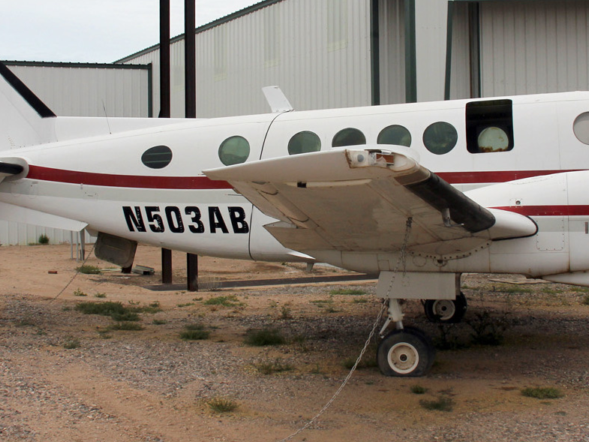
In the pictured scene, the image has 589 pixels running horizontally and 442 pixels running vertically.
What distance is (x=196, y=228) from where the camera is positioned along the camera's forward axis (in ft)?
28.2

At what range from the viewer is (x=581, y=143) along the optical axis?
7.28m

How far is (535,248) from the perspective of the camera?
6.72 metres

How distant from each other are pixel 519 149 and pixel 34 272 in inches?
482

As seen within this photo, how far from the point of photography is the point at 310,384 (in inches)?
270

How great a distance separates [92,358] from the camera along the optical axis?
7912mm

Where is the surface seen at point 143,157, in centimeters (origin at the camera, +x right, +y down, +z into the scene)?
(-189, -80, 873)

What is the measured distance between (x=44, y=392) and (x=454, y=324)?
220 inches

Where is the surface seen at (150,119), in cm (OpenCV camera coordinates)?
(-191, -135, 921)

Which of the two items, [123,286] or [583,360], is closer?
[583,360]

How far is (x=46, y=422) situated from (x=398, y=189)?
11.1ft

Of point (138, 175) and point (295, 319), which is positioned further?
point (295, 319)

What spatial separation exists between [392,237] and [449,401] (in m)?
1.54

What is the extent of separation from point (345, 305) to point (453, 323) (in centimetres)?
241

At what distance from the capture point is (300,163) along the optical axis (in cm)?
450

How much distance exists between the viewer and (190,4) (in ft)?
42.1

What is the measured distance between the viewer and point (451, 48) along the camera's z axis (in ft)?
51.5

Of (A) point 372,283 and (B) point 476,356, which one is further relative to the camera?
(A) point 372,283

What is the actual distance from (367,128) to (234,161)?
5.45ft

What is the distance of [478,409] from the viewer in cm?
597

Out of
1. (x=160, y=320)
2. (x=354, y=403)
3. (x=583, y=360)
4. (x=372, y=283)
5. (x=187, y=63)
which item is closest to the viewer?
(x=354, y=403)

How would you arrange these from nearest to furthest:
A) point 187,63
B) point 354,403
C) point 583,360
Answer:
point 354,403 → point 583,360 → point 187,63

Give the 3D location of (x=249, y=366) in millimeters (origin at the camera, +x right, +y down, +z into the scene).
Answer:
(-480, 1552, 7542)
